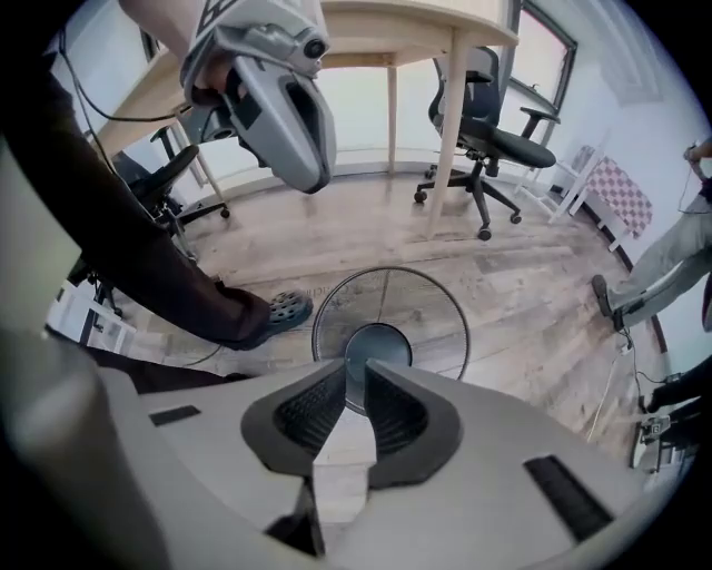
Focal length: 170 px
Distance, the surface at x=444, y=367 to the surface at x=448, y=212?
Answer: 0.762 m
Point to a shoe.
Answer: x=284, y=306
